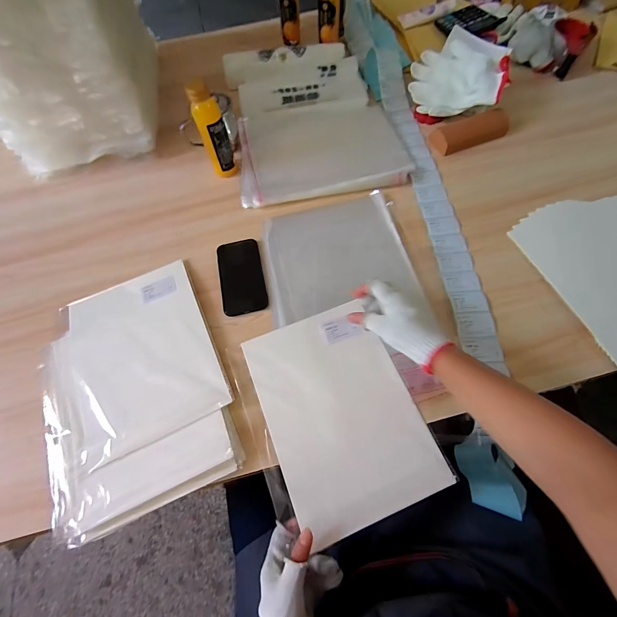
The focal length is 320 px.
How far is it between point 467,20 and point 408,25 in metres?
0.138

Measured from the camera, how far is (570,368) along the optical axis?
48.7cm

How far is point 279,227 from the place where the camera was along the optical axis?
24.40 inches

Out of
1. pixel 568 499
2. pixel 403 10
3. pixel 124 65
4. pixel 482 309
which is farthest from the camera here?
pixel 403 10

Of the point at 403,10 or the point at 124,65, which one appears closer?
the point at 124,65

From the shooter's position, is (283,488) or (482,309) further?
(482,309)

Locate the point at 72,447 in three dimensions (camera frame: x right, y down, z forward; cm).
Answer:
(-33.3, 19.6, 45.5)

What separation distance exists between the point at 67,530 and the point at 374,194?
2.281ft

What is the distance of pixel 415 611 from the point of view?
0.358 metres

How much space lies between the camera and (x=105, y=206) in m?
0.734

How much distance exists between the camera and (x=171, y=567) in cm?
104.0

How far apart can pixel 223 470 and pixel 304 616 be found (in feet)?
0.587

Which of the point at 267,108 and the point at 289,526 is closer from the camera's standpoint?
the point at 289,526

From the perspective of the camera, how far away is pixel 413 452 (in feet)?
1.447

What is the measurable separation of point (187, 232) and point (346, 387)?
0.419 meters

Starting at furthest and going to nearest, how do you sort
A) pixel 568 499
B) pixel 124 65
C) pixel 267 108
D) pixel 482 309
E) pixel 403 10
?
pixel 403 10 → pixel 267 108 → pixel 124 65 → pixel 482 309 → pixel 568 499

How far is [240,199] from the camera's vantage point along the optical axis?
26.10 inches

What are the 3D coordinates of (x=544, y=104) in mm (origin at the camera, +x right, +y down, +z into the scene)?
(579, -503, 793)

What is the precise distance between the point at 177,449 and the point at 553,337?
22.79 inches

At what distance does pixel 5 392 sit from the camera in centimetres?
51.9

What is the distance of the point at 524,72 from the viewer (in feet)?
2.532

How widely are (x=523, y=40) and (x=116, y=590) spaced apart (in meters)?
1.879

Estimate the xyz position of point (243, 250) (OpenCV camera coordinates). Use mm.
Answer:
(-121, -107, 598)
